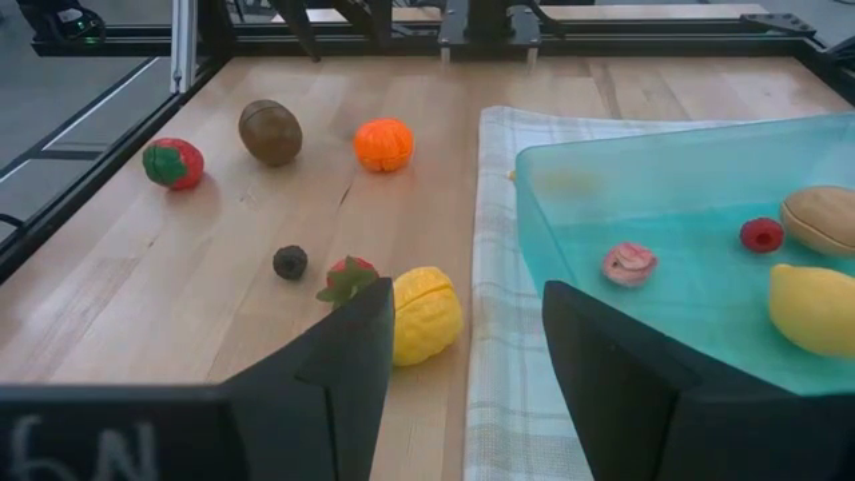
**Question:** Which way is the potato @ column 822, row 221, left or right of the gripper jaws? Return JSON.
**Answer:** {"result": "right"}

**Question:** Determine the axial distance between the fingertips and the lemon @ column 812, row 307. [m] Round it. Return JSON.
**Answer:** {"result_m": 0.10}

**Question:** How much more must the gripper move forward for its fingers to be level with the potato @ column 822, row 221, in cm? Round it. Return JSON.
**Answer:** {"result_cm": 16}

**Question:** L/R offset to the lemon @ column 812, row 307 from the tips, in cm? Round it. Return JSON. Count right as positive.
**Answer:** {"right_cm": 19}

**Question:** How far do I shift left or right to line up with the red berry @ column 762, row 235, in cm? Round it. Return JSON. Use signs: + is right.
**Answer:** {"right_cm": 22}

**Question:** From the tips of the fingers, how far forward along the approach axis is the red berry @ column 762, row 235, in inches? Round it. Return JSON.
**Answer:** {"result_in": 7}

